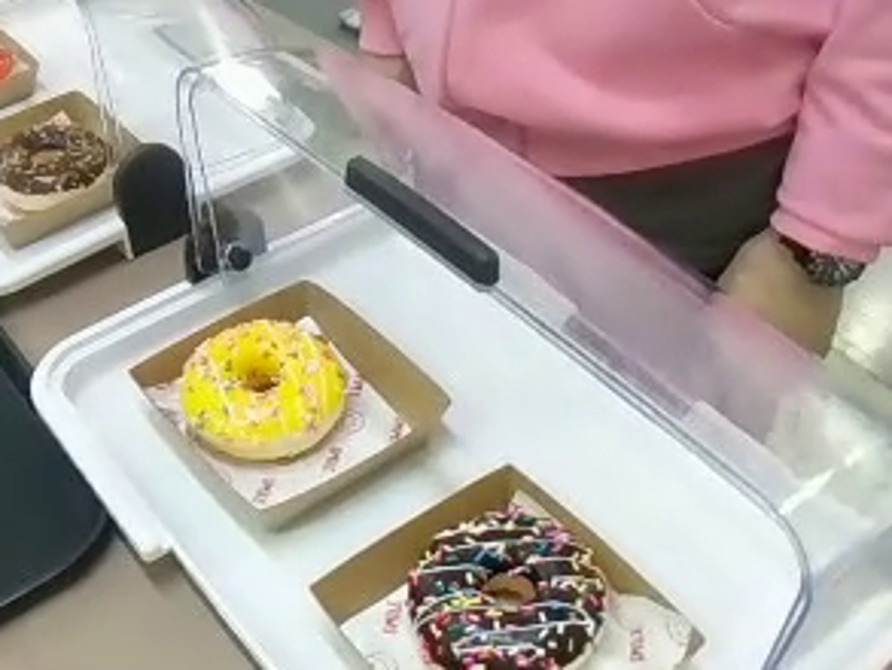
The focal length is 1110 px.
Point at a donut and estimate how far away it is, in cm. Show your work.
Location: (506, 589)
Opposite edges: (417, 636), (597, 570)
Span in pixels = √((597 − 417)² + (636 − 570)²) = 192 px
Real span ≈ 8.6 cm
Distance from the camera = focal length × real span / span in pixels = 1110 × 8.6 / 192 = 49.7 cm
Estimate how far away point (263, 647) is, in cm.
50.8
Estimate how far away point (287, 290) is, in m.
0.660
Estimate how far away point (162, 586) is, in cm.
55.6
